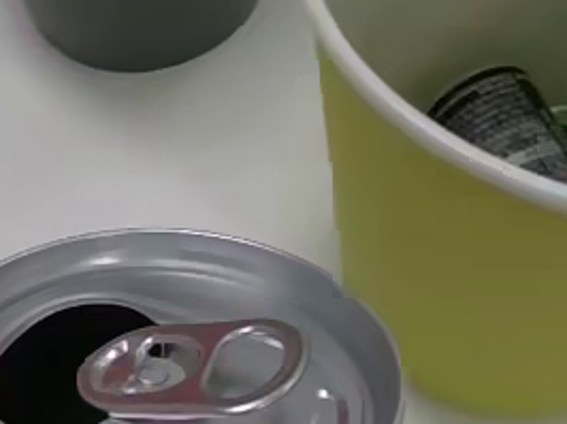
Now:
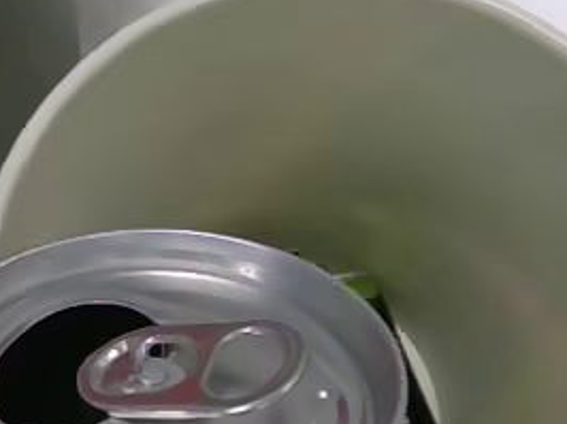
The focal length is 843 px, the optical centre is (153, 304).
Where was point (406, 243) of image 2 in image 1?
out of view
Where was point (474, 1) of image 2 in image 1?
out of view
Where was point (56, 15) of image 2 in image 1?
out of view
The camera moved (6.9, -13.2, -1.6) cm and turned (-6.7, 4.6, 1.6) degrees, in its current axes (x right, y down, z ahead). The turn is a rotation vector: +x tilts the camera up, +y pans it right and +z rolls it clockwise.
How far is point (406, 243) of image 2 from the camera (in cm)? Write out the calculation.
In image 1: out of view, so can't triangulate
Depth ≈ 38.9 cm
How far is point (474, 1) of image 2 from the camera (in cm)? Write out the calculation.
In image 1: out of view, so can't triangulate
Depth ≈ 25.8 cm
